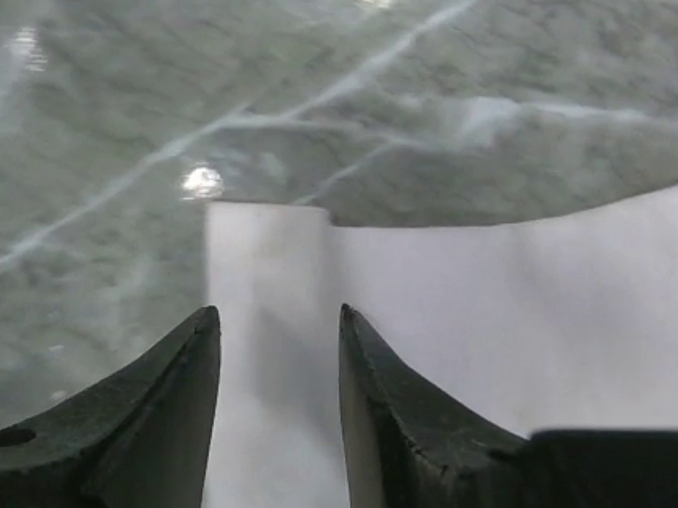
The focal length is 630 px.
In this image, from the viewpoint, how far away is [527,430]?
0.620ft

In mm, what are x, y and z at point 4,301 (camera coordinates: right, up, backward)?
(-100, -14, -183)

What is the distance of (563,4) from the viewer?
15.7 cm

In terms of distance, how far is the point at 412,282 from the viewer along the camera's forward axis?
0.585 ft

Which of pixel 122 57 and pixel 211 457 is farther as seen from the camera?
pixel 211 457

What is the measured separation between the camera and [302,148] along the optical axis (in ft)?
0.55

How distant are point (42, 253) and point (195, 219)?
0.05 m

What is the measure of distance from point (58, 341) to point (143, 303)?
0.100 feet

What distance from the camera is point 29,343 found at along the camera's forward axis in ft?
0.61

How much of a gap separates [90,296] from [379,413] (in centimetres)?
12.4

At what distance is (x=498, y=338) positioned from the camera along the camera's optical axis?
0.18 m

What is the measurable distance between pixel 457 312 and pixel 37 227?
0.12 metres

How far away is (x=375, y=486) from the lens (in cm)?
8.2

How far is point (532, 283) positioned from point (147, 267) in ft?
0.36

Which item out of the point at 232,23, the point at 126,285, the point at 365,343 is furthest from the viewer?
the point at 126,285

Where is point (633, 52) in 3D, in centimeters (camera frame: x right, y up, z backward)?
(7.3, 5.0, -16.1)

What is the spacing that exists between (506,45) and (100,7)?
10.5 cm

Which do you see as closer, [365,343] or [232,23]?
[365,343]

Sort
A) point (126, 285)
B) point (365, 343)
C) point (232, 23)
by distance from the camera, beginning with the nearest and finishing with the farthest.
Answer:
point (365, 343) < point (232, 23) < point (126, 285)

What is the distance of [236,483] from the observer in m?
0.20

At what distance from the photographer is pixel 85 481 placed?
6.1 cm

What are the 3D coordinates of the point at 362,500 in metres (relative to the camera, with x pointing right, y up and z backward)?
(0.004, -0.039, -0.100)

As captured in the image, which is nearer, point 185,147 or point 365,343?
point 365,343
